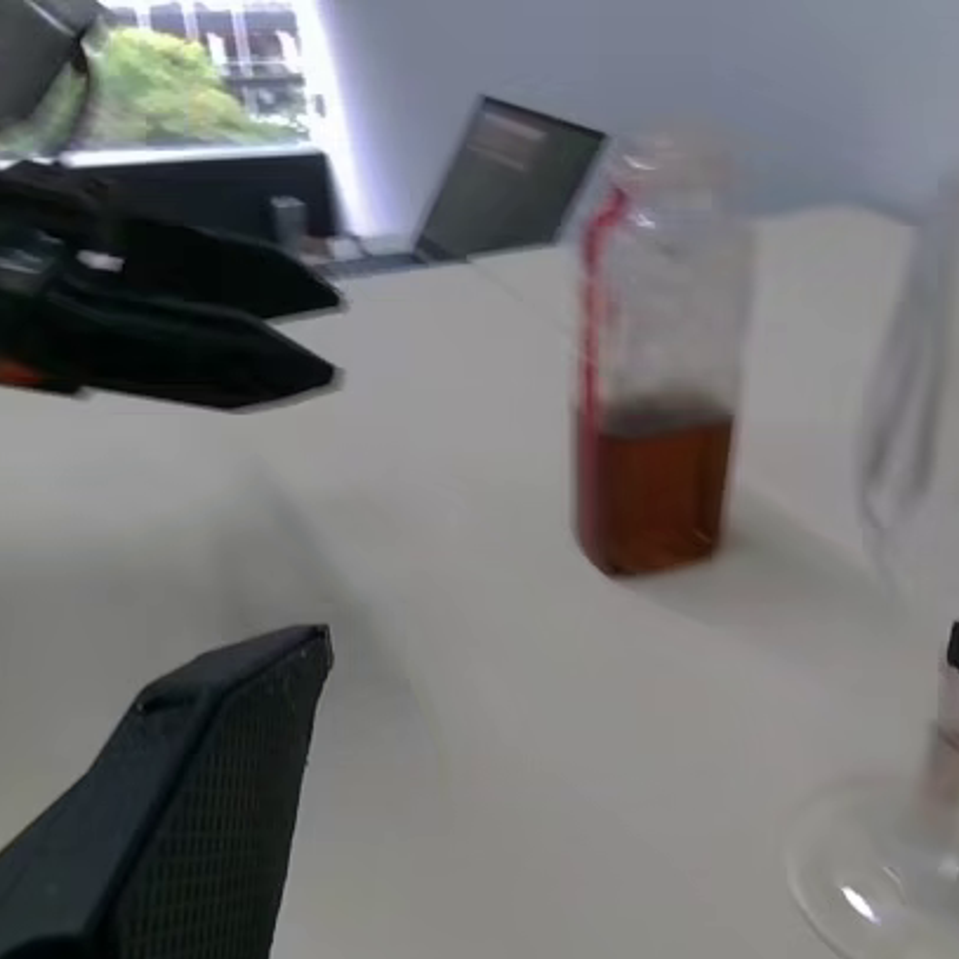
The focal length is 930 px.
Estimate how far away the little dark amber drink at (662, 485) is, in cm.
37.7
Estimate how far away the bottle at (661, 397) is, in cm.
33.8
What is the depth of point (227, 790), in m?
0.073
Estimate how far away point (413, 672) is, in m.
0.326
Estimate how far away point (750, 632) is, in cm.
34.5
